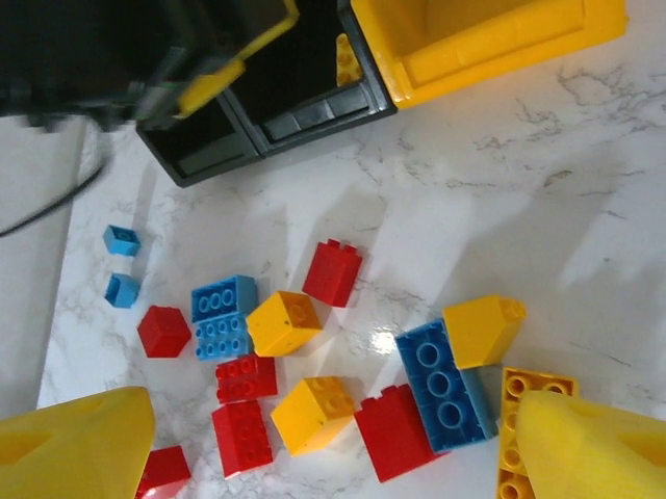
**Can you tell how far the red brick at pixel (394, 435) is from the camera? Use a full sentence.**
From the lens, the red brick at pixel (394, 435) is about 21.5 cm away.

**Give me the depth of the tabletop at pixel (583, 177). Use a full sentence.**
Relative to the camera, the tabletop at pixel (583, 177) sits at a depth of 21.2 cm.

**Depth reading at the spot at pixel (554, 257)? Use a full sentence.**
The image puts the spot at pixel (554, 257) at a depth of 21.3 cm.

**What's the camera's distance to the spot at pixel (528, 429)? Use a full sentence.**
From where the picture was taken, the spot at pixel (528, 429) is about 8.9 cm away.

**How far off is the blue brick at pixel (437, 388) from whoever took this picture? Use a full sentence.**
The camera sees the blue brick at pixel (437, 388) at a depth of 21.9 cm.

